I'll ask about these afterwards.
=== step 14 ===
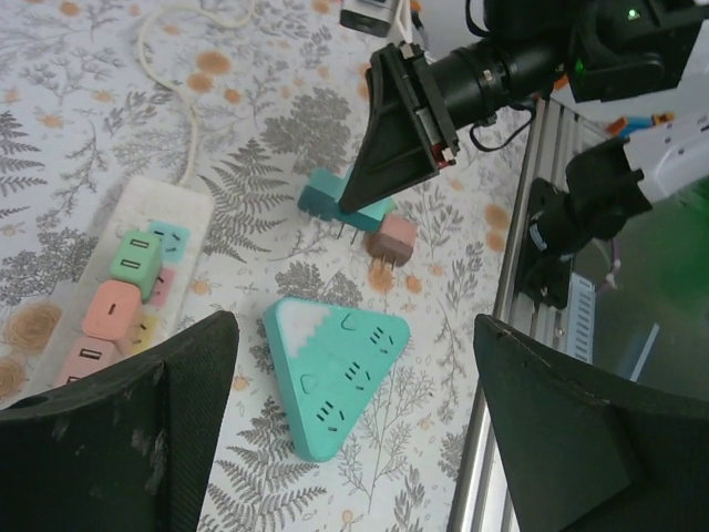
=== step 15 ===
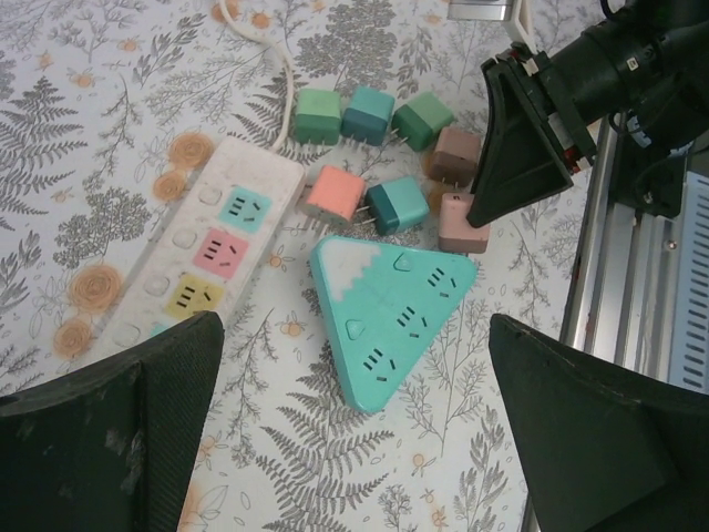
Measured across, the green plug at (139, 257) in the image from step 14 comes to 4 cm.
